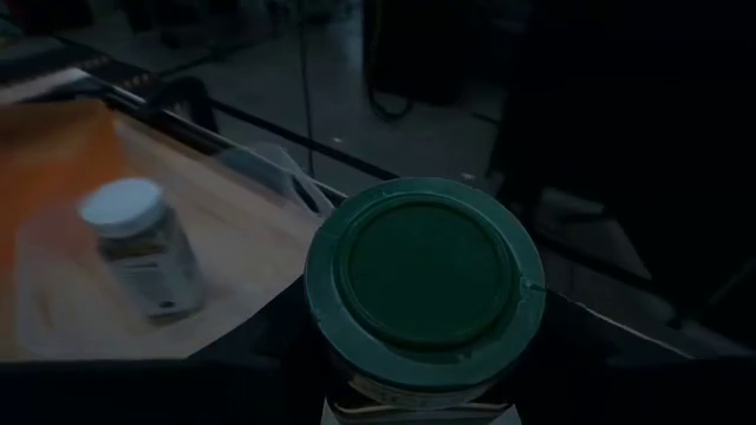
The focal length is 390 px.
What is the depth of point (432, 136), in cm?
211.4
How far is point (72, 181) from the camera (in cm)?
41.0
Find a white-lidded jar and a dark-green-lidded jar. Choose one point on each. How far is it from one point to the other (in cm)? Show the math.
White-lidded jar: pixel (143, 242), depth ≈ 24.5 cm
Dark-green-lidded jar: pixel (423, 270), depth ≈ 6.6 cm
Gap across the image ≈ 16.0 cm
Depth gap = 24.5 − 6.6 = 17.9 cm
Distance = √(gap across the image² + depth gap²) = √(16.0² + 17.9²) = 24.0 cm
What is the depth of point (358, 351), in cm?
6.1
